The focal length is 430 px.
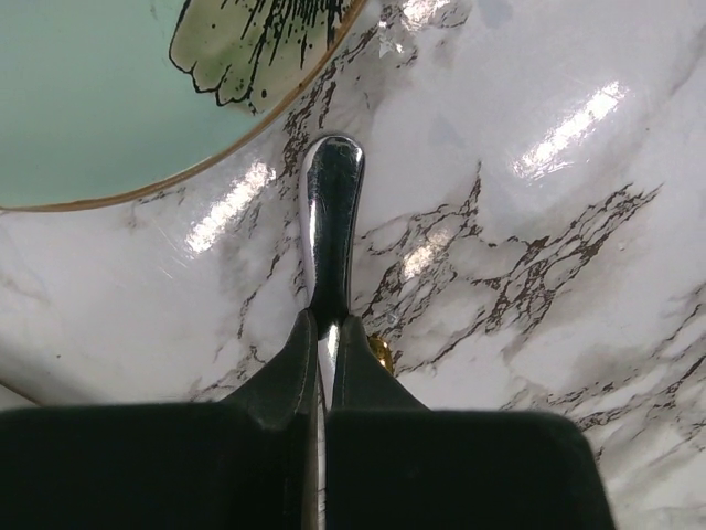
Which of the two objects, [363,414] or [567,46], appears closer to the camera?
[363,414]

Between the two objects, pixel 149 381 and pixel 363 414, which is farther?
pixel 149 381

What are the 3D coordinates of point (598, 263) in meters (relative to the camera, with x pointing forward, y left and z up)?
(0.146, -0.083, 0.002)

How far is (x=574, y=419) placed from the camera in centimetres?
17.5

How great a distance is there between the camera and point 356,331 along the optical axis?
124mm

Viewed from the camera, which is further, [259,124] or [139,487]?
[259,124]

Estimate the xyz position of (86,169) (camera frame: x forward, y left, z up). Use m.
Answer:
(0.112, 0.071, 0.026)

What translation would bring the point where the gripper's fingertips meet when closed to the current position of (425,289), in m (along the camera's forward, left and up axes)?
(0.000, -0.030, 0.012)

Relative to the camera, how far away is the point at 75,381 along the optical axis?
0.163 meters

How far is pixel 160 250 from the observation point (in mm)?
142

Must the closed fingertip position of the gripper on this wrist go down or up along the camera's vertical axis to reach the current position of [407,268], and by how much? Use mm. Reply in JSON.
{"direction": "up", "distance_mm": 19}

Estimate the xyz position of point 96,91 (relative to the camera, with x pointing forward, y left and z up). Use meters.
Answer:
(0.112, 0.068, 0.047)

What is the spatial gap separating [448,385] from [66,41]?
16.1 centimetres

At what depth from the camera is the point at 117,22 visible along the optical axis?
10.7cm

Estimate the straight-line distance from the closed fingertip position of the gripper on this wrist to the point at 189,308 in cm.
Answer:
5.2

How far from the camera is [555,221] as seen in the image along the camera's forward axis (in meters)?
0.140

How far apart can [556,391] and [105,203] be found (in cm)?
16.8

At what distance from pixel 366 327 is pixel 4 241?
12.3 cm

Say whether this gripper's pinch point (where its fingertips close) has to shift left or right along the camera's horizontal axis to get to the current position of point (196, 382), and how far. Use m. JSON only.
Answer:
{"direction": "left", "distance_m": 0.054}

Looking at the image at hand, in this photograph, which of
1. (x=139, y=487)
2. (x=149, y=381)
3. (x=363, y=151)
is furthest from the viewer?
(x=149, y=381)

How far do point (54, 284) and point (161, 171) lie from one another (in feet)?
0.238

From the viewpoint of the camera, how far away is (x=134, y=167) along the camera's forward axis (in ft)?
0.360

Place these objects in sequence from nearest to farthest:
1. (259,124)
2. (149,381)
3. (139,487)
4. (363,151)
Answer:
(139,487)
(259,124)
(363,151)
(149,381)

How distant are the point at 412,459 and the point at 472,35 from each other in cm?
11.9

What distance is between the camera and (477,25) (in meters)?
0.116

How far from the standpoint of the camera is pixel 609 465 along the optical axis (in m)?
0.186
